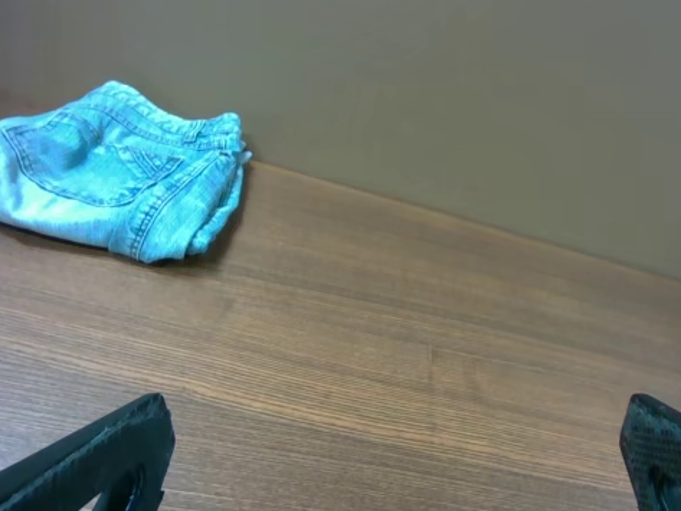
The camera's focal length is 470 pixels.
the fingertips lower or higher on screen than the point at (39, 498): higher
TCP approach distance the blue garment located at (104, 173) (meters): 0.342
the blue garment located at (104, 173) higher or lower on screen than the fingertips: higher
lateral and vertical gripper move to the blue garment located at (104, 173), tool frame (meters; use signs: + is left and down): 0.273, 0.049
